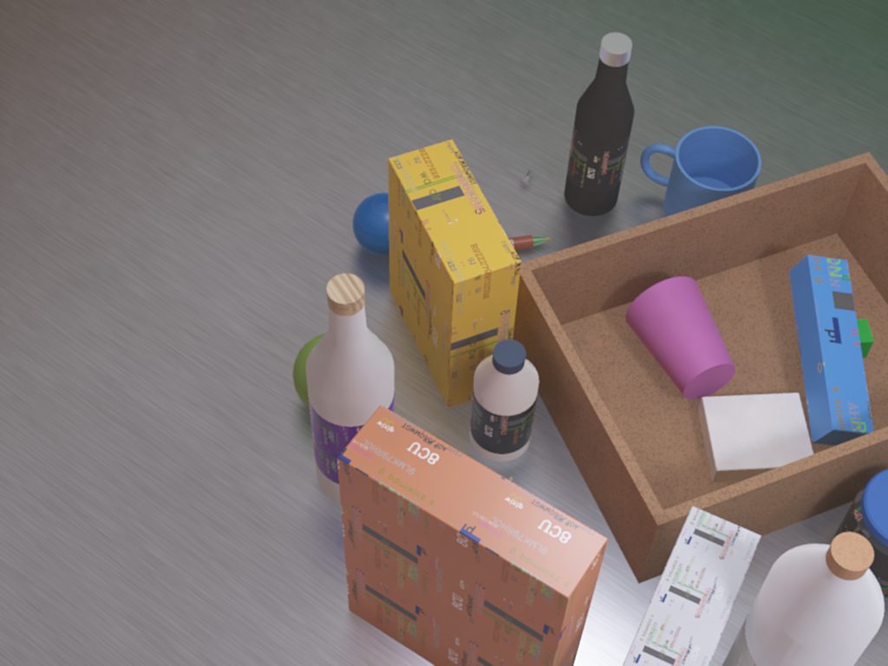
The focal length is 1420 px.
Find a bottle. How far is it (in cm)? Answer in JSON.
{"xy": [601, 133], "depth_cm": 145.0}
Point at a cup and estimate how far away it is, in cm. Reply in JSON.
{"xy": [682, 336], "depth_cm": 138.3}
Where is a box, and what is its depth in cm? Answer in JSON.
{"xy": [753, 434], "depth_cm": 137.6}
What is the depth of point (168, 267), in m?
1.507
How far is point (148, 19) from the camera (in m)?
1.717
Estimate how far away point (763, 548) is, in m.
1.338
